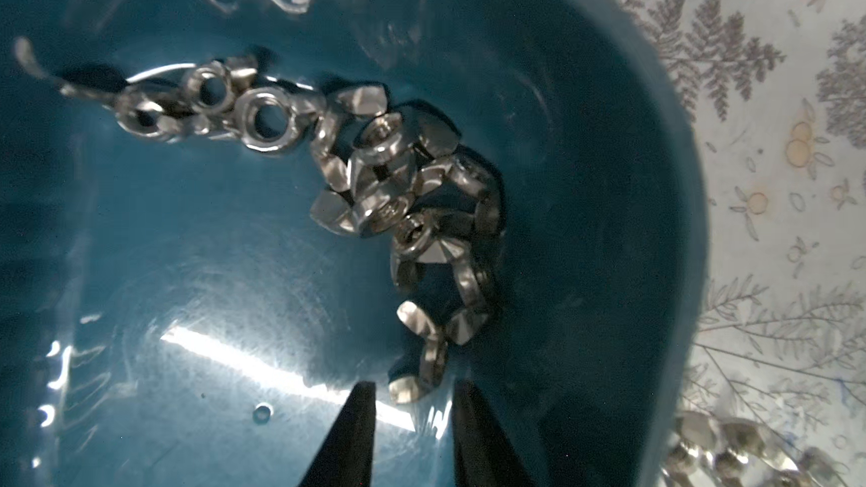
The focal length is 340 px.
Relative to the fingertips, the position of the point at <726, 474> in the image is lower.
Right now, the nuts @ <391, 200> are 5 centimetres from the gripper tips.
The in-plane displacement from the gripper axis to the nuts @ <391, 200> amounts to 1 centimetre to the left and 4 centimetres up.
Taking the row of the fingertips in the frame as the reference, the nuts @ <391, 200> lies above it.
